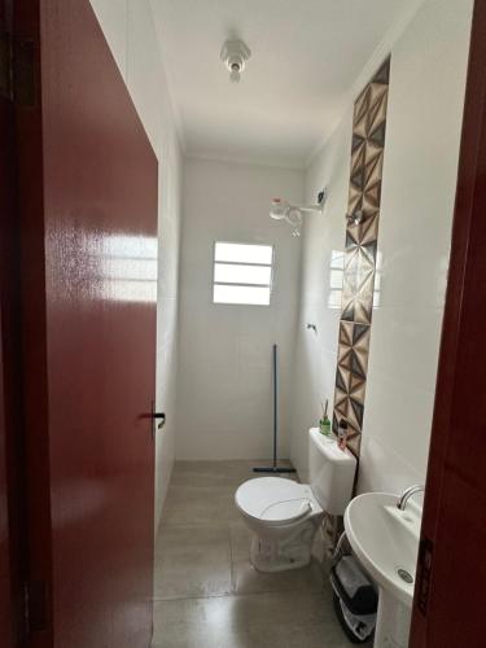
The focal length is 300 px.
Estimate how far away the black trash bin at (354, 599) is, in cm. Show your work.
Opposite edges: (347, 554), (364, 643)
Real size ≈ 38.3 cm
Size in the image = √((364 - 347)² + (643 - 554)²) = 91 px
Depth = focal length · real size / size in the image = 300 · 38.3 / 91 = 126.3 cm
